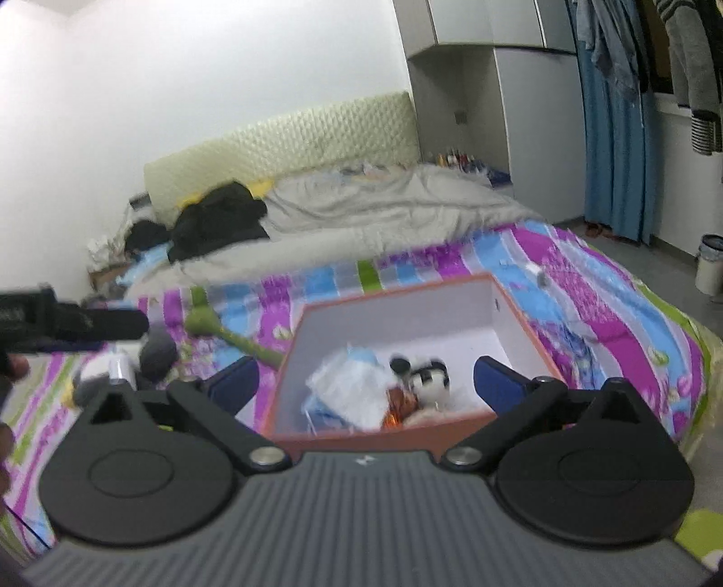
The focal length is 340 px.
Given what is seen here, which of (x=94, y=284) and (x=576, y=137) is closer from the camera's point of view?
(x=94, y=284)

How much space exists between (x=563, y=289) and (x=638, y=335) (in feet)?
0.680

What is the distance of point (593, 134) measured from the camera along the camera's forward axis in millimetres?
1752

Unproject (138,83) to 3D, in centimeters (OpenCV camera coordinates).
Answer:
(-155.2, -135.6, 158.5)

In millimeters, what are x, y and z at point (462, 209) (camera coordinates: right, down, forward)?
(288, -217, 957)

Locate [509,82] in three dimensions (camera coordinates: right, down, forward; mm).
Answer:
(836, -1165, 1574)

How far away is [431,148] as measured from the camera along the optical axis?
2103 millimetres

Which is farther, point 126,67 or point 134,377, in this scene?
point 126,67

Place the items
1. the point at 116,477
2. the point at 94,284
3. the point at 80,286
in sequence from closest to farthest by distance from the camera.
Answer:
1. the point at 116,477
2. the point at 80,286
3. the point at 94,284

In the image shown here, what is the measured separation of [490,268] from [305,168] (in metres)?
1.551

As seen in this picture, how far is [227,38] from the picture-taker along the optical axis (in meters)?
1.623

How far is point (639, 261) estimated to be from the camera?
1.572 m

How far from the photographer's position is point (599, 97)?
5.174ft

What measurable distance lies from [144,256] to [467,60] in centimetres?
231.4

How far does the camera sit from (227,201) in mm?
1225

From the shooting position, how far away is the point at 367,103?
1.899m

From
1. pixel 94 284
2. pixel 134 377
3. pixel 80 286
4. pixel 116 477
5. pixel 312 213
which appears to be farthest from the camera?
pixel 94 284

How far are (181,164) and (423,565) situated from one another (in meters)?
2.311

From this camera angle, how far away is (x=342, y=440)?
1.008ft

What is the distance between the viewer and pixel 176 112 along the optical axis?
1750mm

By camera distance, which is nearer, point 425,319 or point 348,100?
point 425,319

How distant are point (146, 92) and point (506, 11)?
7.675ft

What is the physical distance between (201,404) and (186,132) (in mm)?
2315
